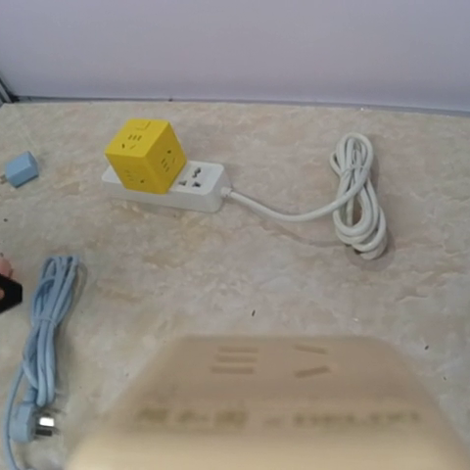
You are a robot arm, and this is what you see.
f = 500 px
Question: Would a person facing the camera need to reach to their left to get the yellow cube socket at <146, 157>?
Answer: No

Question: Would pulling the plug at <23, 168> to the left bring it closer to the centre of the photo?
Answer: No

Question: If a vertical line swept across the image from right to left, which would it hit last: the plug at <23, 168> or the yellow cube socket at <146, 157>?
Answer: The plug

